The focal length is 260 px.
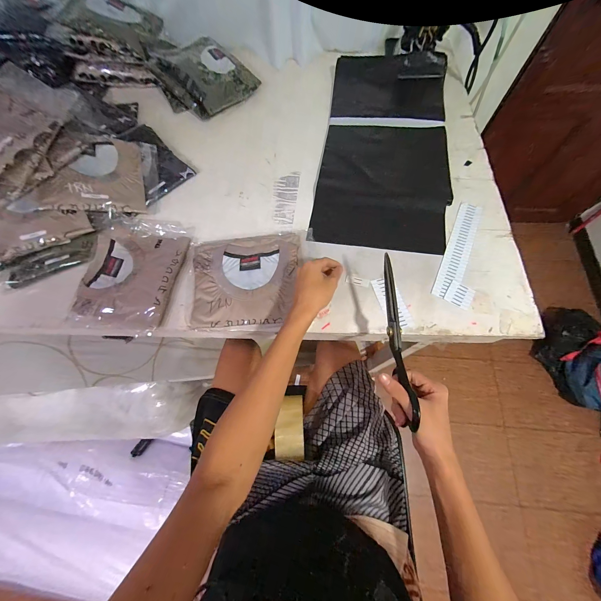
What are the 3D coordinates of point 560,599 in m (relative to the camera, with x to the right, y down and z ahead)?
(0.949, 1.090, 0.941)

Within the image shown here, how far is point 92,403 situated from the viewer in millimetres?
831

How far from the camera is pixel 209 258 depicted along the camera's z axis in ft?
1.685

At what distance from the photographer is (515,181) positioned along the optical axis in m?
1.313

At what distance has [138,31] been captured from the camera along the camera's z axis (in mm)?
656

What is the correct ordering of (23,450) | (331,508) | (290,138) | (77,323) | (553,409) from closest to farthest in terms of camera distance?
(331,508)
(77,323)
(290,138)
(23,450)
(553,409)

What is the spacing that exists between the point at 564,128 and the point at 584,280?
83.2 cm

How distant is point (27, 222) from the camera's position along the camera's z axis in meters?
0.485

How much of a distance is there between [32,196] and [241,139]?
451mm

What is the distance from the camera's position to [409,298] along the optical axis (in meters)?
0.476

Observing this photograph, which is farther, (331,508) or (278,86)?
(278,86)

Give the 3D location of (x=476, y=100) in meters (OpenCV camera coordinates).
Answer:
(0.493, -0.558, 0.720)

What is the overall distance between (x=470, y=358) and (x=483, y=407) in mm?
242

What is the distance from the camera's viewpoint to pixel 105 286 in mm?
504

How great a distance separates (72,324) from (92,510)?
922 millimetres

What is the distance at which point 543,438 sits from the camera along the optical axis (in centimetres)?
117.0

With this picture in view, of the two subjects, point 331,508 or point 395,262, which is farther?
point 395,262

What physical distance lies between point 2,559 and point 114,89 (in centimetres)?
173.2

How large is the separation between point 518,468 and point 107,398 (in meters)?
1.613

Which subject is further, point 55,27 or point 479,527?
point 55,27

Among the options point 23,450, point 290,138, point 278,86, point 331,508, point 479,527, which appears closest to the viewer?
point 479,527

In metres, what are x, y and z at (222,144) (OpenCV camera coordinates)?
(-0.197, -0.392, 0.647)

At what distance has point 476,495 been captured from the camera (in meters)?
1.117
